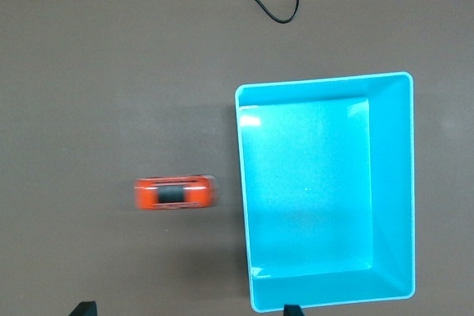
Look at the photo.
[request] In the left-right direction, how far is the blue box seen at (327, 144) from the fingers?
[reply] 20.6 centimeters right.
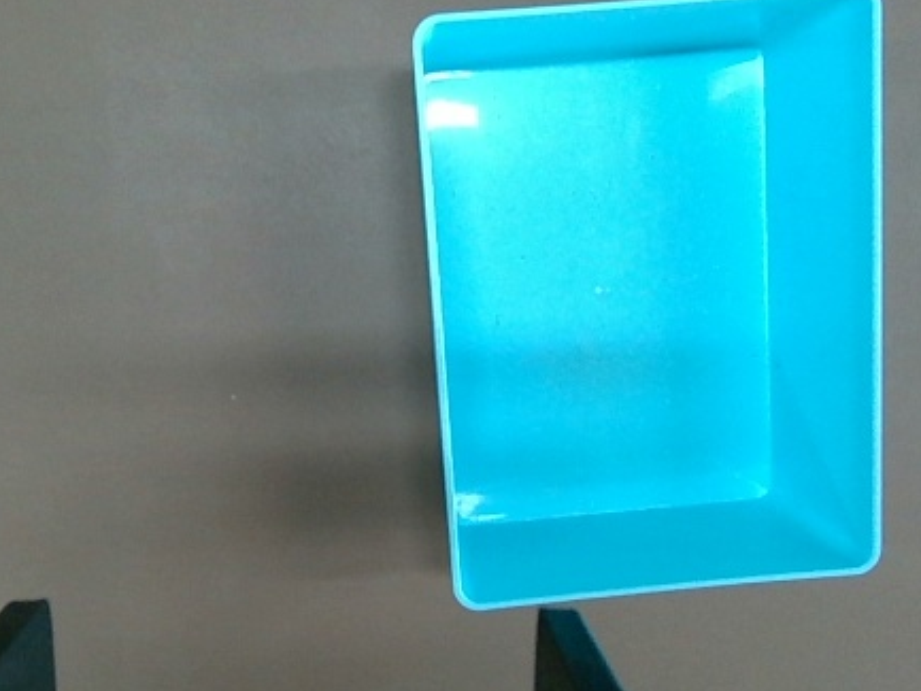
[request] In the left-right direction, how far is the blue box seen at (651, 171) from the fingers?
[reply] 20.4 centimeters right.
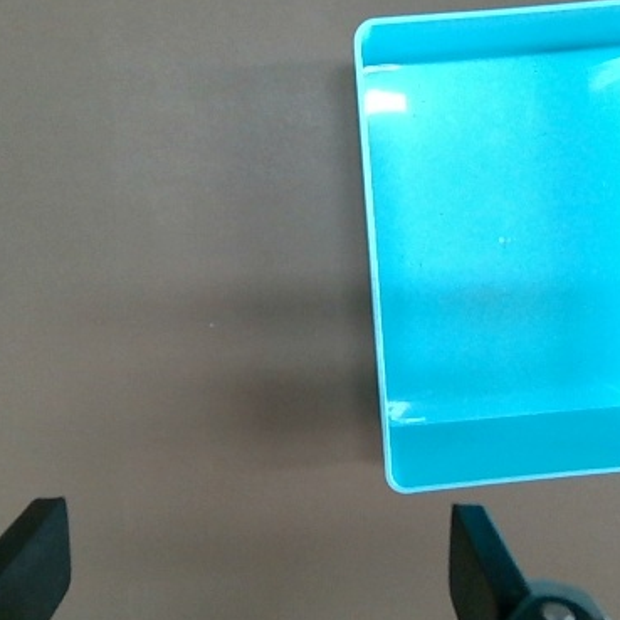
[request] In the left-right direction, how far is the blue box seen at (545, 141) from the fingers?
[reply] 20.5 centimeters right.
